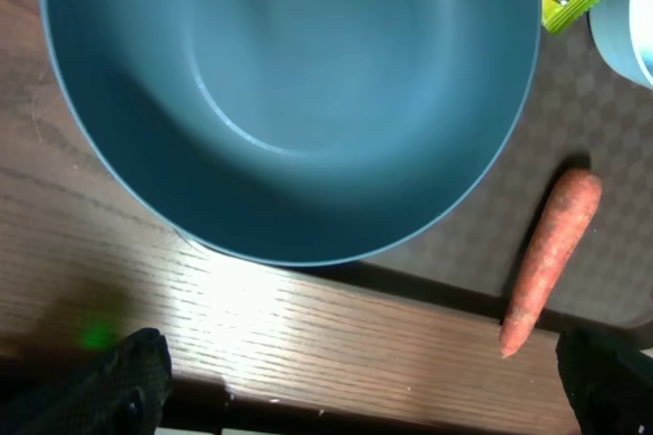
Suppose a sheet of paper hides the photo's left half. Would most of the carrot be hidden? No
Pulling the carrot to centre it in the picture: is the leading edge its left or right side? Left
